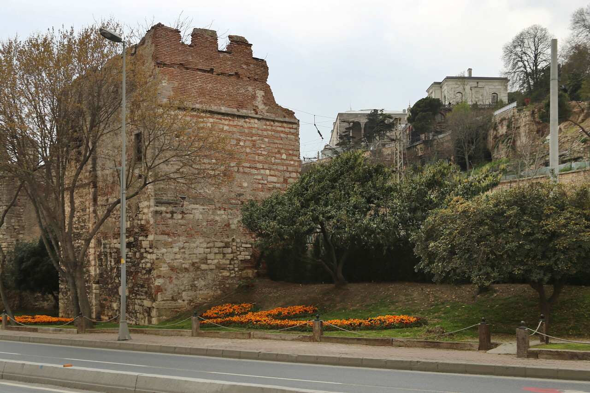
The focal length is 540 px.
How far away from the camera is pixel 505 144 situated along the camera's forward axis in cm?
5372

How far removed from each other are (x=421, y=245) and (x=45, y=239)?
1536 centimetres

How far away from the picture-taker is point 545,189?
14.0 m

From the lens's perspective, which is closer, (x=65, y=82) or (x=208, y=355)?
(x=208, y=355)

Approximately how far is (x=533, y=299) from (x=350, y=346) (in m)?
5.99

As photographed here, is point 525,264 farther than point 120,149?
No

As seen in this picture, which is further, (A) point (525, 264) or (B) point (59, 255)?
(B) point (59, 255)

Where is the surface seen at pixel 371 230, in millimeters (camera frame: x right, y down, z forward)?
(2525, 1114, 17812)

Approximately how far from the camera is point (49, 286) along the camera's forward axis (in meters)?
30.8

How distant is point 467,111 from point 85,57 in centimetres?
5232

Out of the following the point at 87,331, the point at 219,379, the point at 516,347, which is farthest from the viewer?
the point at 87,331

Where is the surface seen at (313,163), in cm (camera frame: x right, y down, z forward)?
(70, -122, 2012)

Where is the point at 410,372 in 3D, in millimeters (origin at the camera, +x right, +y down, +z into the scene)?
(2186, 3342, 10188)

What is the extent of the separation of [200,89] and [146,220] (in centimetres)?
578

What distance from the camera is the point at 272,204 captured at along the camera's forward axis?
1950cm

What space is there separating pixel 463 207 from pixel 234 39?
13.6m

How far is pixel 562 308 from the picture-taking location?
48.2 ft

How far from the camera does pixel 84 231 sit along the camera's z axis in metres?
25.8

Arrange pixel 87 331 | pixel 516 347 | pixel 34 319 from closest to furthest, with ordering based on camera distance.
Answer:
pixel 516 347 < pixel 87 331 < pixel 34 319

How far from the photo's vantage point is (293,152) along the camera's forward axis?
24547 mm

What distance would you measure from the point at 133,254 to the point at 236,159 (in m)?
5.64

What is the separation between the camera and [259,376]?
9586 millimetres

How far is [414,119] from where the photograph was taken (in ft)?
220
